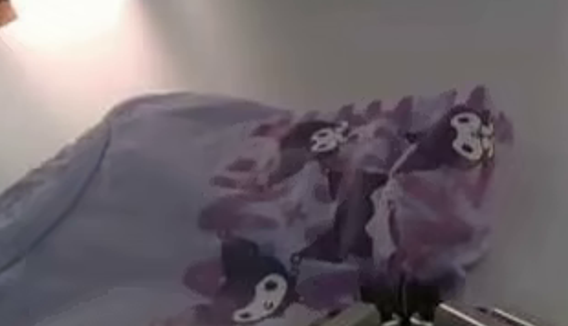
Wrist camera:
lens-to-surface at x=447, y=171 distance: 25 centimetres
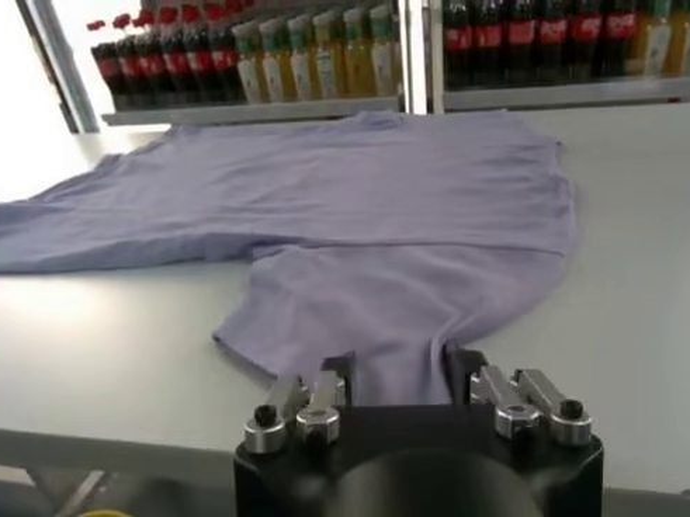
lens-to-surface at x=314, y=61 distance: 119 centimetres
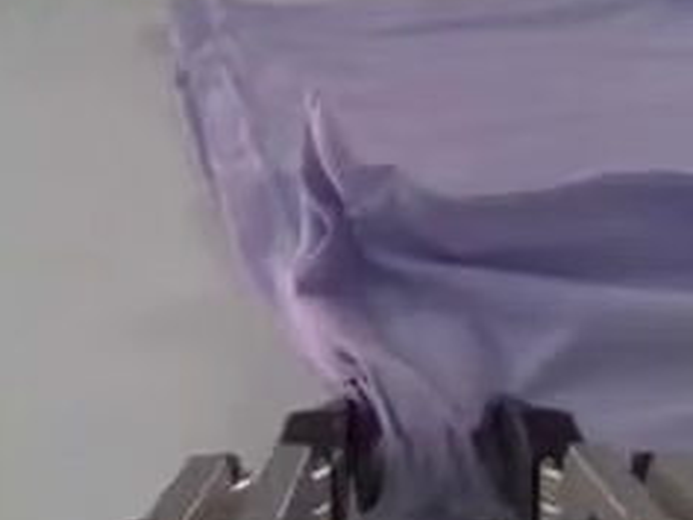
lens-to-surface at x=491, y=354 distance: 26 centimetres
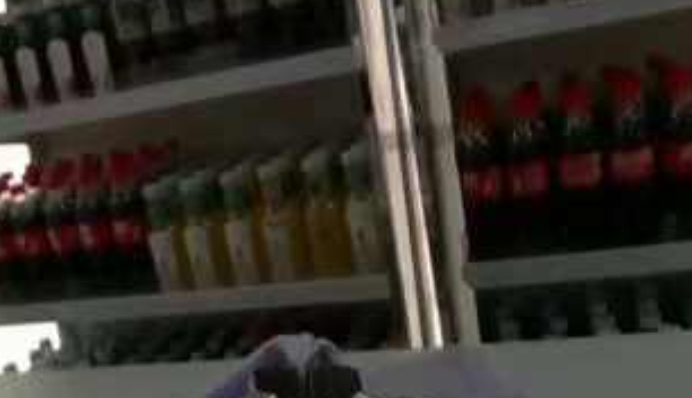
lens-to-surface at x=507, y=191 distance: 114 centimetres
